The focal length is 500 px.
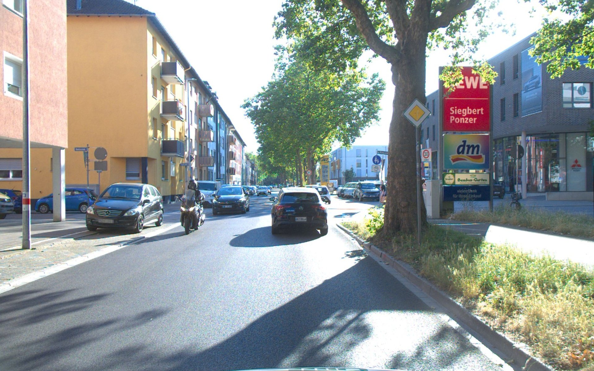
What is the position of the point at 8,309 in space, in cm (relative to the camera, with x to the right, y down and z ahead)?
(-383, 158, 652)

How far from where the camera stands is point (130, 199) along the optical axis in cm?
1744

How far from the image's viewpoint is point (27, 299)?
7.15m

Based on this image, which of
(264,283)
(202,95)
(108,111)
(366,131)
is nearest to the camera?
(264,283)

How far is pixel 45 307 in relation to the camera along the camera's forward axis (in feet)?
21.6

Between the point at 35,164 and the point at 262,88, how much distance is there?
2545cm

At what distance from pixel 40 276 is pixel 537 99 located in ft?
131

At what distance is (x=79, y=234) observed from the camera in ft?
51.9

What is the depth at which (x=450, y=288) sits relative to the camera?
695 cm

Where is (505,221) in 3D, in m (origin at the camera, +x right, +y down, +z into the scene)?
(6.74, 1.24, 16.51)

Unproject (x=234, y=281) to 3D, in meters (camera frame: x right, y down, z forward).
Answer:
(-1.06, 1.51, 7.93)

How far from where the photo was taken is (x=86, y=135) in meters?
33.7

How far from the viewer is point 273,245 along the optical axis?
41.8 feet

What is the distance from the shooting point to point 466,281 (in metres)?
6.49

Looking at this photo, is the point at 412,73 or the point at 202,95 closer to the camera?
the point at 412,73

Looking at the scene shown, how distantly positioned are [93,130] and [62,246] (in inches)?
878

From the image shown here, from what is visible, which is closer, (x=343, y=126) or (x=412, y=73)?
(x=412, y=73)

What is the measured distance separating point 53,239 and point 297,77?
40328mm

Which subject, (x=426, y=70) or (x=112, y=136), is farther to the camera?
(x=112, y=136)

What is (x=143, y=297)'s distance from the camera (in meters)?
7.02

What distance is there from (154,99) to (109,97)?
321cm

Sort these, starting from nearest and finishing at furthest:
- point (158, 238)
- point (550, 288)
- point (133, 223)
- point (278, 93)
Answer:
point (550, 288)
point (158, 238)
point (133, 223)
point (278, 93)

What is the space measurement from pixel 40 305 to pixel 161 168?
32.0m
